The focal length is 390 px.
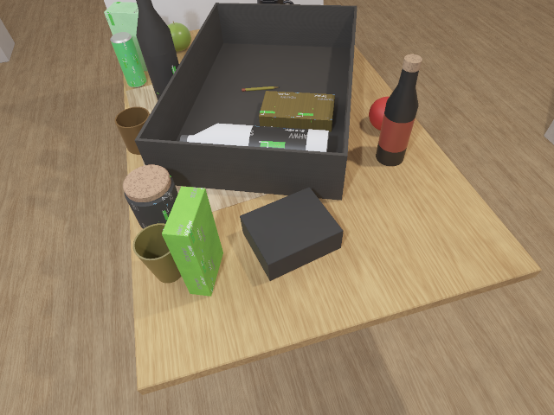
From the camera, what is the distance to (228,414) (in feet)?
3.58

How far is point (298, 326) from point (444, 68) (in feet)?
6.60

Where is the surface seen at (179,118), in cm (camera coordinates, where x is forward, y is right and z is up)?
(92.0, -23.1, 21.0)

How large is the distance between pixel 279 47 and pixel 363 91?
322 mm

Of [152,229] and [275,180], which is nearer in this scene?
[152,229]

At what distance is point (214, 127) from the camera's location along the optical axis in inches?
31.35

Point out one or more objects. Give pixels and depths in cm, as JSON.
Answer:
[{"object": "can", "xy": [128, 59], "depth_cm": 99.9}, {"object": "jar", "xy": [150, 194], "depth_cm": 66.5}, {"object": "bottle", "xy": [399, 115], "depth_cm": 73.0}, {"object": "box", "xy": [297, 111], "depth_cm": 90.4}]

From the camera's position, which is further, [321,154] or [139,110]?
[139,110]

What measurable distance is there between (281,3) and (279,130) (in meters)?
0.57

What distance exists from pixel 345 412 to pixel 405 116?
2.705ft

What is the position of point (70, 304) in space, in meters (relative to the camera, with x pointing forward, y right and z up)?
(1.331, -0.709, -0.334)

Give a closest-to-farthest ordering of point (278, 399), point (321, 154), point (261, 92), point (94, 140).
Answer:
point (321, 154) → point (261, 92) → point (278, 399) → point (94, 140)

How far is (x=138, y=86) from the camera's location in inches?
41.83

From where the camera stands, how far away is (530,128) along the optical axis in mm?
1798

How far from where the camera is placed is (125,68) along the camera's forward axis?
101.9 centimetres

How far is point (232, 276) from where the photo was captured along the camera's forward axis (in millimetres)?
678

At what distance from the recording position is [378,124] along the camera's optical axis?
87.1 cm

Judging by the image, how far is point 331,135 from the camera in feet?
2.94
